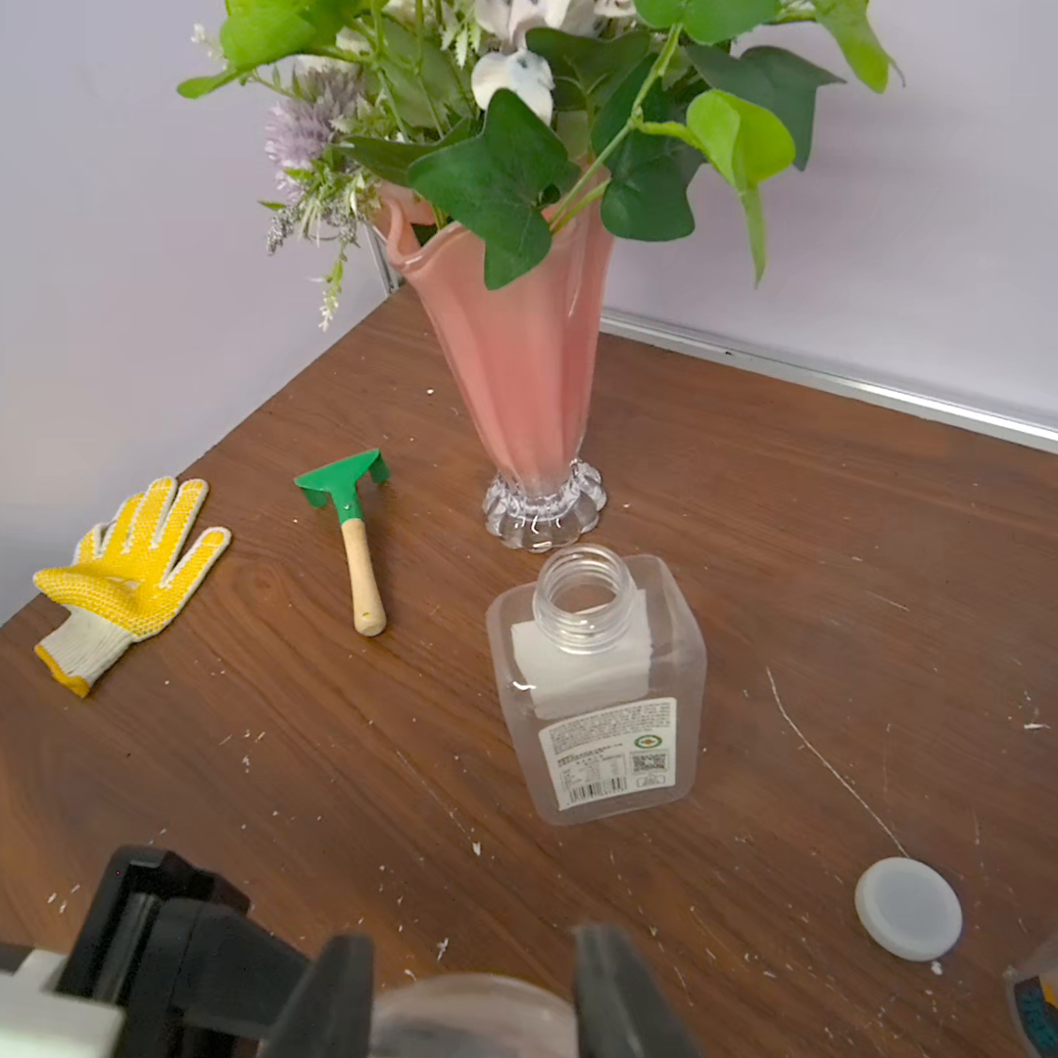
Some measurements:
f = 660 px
Out of the slim bottle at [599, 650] and the white cap at [905, 895], which is the smaller object in actual size?
the white cap
in this photo, which way does the white cap at [905, 895] have to slide to end up at the slim bottle: right or left?
left
Up or down in the image: which way must the slim bottle move to reach the white cap at [905, 895]?
down
